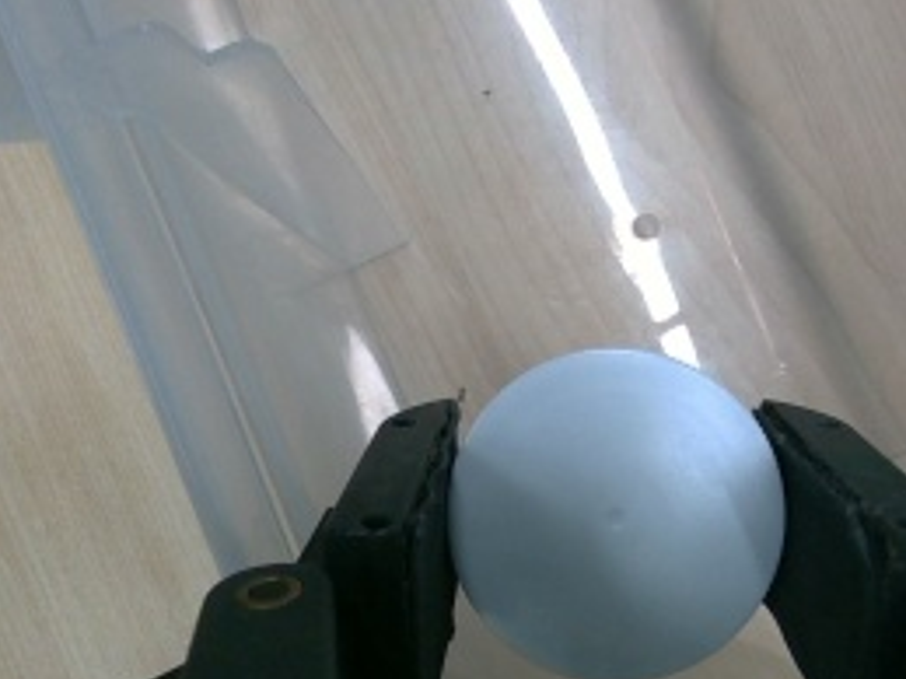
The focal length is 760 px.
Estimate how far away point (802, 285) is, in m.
0.177
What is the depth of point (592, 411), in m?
0.088
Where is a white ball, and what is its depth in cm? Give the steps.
Location: (617, 491)
Edges: (453, 516), (781, 516)
Apparent size = 781 − 453 = 328 px
Physical size ≈ 3.8 cm
Depth = focal length × physical size / apparent size = 760 × 3.8 / 328 = 8.8 cm
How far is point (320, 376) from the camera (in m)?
0.178
